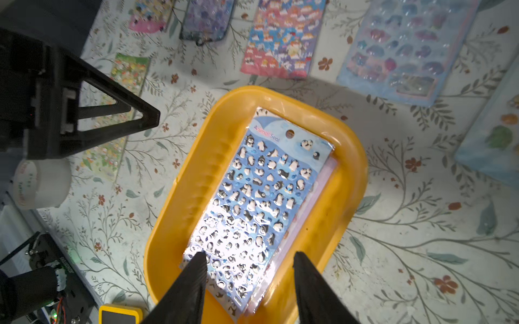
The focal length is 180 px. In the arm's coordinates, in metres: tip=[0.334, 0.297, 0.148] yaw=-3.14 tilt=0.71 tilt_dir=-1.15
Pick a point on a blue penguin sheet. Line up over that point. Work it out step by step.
Blue penguin sheet: at (261, 190)
Going straight down, the gripper lands at: (285, 226)
Error right in the image ≈ -0.026 m
Error up in the image ≈ 0.036 m
Image right, in the arm's axes = (cos(yaw), sin(yaw)) = (cos(-3.14), sin(-3.14)) = (-1.000, -0.002)
Image up, in the arm's axes = (-sin(yaw), cos(yaw)) = (0.002, -1.000)
Move = error right · image right + error up · image up = -0.026 · (-1.000, -0.002) + 0.036 · (0.002, -1.000) = (0.026, -0.036) m
Target = tip + move = (0.334, 0.297) + (0.026, -0.036) = (0.360, 0.261) m
Length of the move = √(0.026² + (-0.036)²) = 0.044 m
Lined up already (within 0.02 m)? 0.044 ≥ 0.02, so no
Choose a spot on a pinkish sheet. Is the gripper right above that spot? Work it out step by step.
Pinkish sheet: at (314, 196)
Going straight down, the gripper lands at: (285, 226)
Error right in the image ≈ 0.031 m
Error up in the image ≈ 0.030 m
Image right, in the arm's axes = (cos(yaw), sin(yaw)) = (cos(-3.14), sin(-3.14)) = (-1.000, -0.002)
Image up, in the arm's axes = (-sin(yaw), cos(yaw)) = (0.002, -1.000)
Move = error right · image right + error up · image up = 0.031 · (-1.000, -0.002) + 0.030 · (0.002, -1.000) = (-0.031, -0.030) m
Target = tip + move = (0.334, 0.297) + (-0.031, -0.030) = (0.303, 0.267) m
Length of the move = √((-0.031)² + (-0.030)²) = 0.043 m
Lined up (within 0.02 m)? 0.043 ≥ 0.02, so no
